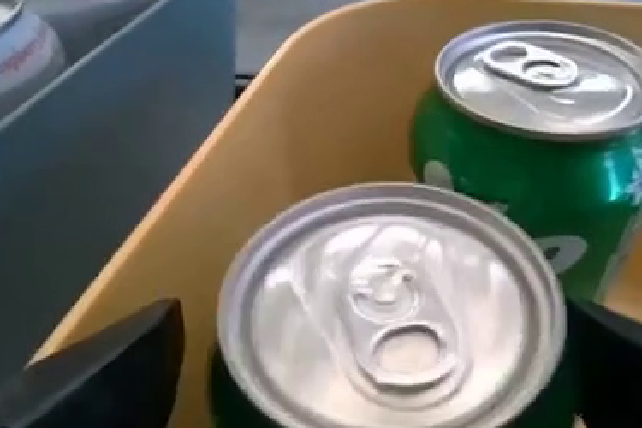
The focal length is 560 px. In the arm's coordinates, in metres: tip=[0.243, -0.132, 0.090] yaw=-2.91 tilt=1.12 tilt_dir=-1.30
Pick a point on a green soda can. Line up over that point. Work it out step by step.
Green soda can: at (392, 309)
Where the gripper would land: (382, 326)
Gap right in the picture ≈ 0.002 m
Gap up in the picture ≈ -0.007 m (measured parallel to the ground, though from here the point appears above the landing spot)
Picture right, in the arm's axes = (cos(yaw), sin(yaw)) = (cos(-2.91), sin(-2.91)) = (-0.973, -0.230)
Picture up, in the arm's axes = (-sin(yaw), cos(yaw)) = (0.230, -0.973)
Move = gap right × picture right + gap up × picture up = 0.002 × (-0.973, -0.230) + (-0.007) × (0.230, -0.973) = (-0.004, 0.006) m
New position = tip + move = (0.243, -0.132) + (-0.004, 0.006) = (0.239, -0.126) m
Length of the move = √((-0.004)² + 0.006²) = 0.007 m
Lined up to begin with (within 0.02 m)? 0.007 < 0.02, so yes
